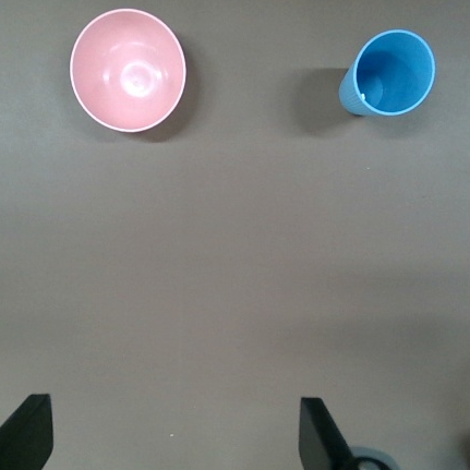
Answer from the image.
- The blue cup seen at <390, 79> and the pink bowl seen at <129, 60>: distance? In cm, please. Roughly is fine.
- 32 cm
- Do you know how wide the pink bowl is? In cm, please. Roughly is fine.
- 14 cm
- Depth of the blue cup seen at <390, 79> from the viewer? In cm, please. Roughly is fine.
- 50 cm
